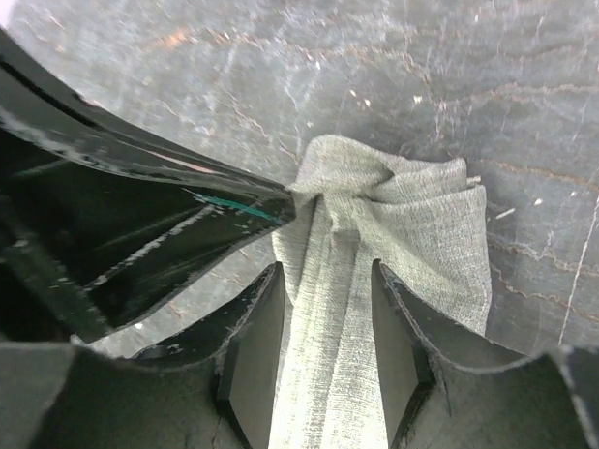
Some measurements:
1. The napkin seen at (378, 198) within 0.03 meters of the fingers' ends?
No.
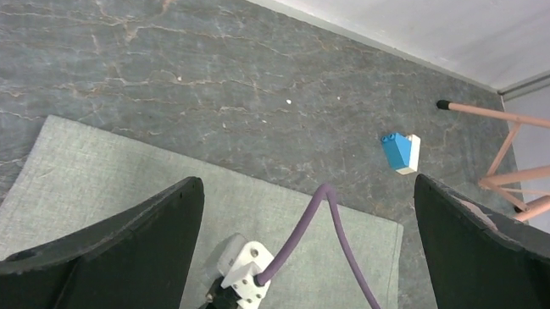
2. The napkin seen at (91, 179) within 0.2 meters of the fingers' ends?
No.
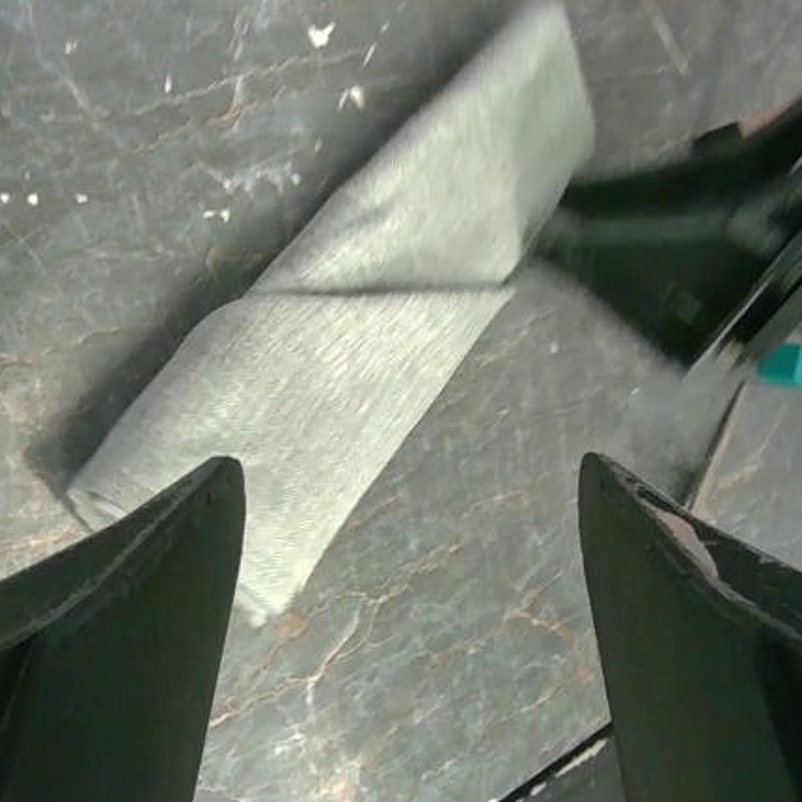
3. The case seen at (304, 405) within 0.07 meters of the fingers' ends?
No.
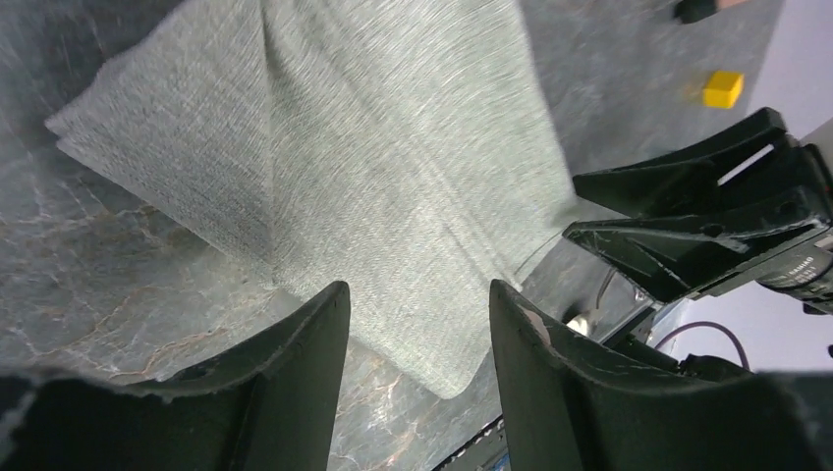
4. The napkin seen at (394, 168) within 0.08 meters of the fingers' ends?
Yes.
